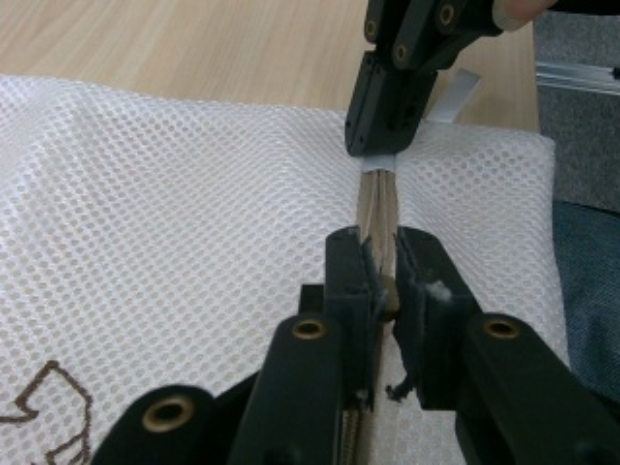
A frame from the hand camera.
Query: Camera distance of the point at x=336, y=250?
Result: 0.083 m.
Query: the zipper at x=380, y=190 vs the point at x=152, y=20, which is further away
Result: The point at x=152, y=20.
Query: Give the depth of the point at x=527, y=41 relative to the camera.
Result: 0.210 m.
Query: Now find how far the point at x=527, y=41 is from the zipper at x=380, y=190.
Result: 0.128 m.
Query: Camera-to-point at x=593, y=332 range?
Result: 0.182 m.
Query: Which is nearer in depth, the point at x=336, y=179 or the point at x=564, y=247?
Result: The point at x=336, y=179.
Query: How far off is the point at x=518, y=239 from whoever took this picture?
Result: 0.148 m.
